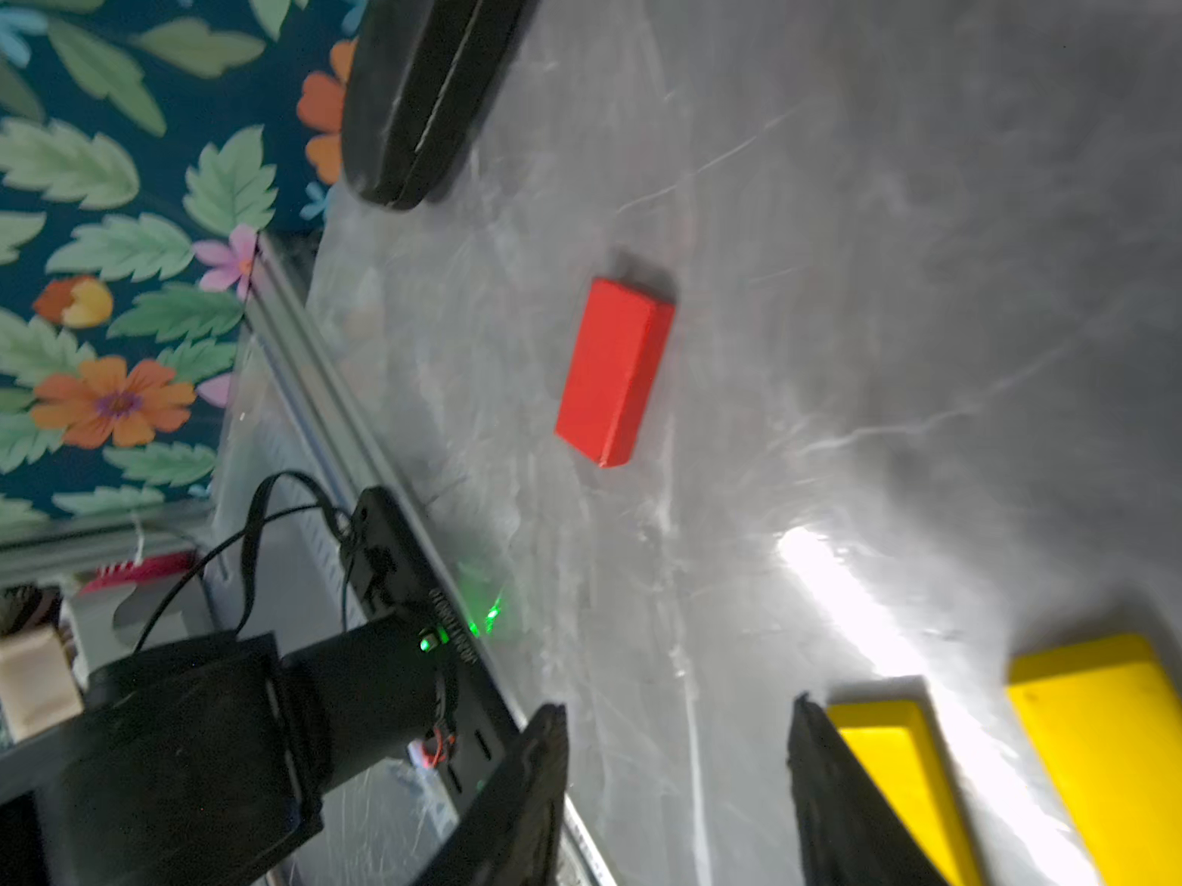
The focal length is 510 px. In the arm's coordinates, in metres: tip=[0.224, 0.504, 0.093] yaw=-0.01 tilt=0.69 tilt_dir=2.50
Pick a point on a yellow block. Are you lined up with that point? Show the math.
Yellow block: pixel (1161, 823)
Spot straight below the gripper: (799, 600)
Error right in the picture ≈ 0.083 m
Error up in the picture ≈ -0.026 m
Picture right, in the arm's axes = (cos(yaw), sin(yaw)) = (cos(-0.01), sin(-0.01)) = (1.000, -0.010)
Picture up, in the arm's axes = (-sin(yaw), cos(yaw)) = (0.010, 1.000)
Move = error right × picture right + error up × picture up = 0.083 × (1.000, -0.010) + (-0.026) × (0.010, 1.000) = (0.083, -0.027) m
Target = tip + move = (0.224, 0.504) + (0.083, -0.027) = (0.307, 0.477) m
Distance to move = √(0.083² + (-0.027)²) = 0.087 m
Lined up (within 0.02 m)? 0.087 ≥ 0.02, so no
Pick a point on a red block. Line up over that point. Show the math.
Red block: pixel (627, 323)
Spot straight below the gripper: (799, 600)
Error right in the picture ≈ -0.056 m
Error up in the picture ≈ 0.083 m
Picture right, in the arm's axes = (cos(yaw), sin(yaw)) = (cos(-0.01), sin(-0.01)) = (1.000, -0.010)
Picture up, in the arm's axes = (-sin(yaw), cos(yaw)) = (0.010, 1.000)
Move = error right × picture right + error up × picture up = -0.056 × (1.000, -0.010) + 0.083 × (0.010, 1.000) = (-0.055, 0.084) m
Target = tip + move = (0.224, 0.504) + (-0.055, 0.084) = (0.169, 0.588) m
Distance to move = √((-0.055)² + 0.084²) = 0.100 m
Already lined up (within 0.02 m)? 0.100 ≥ 0.02, so no
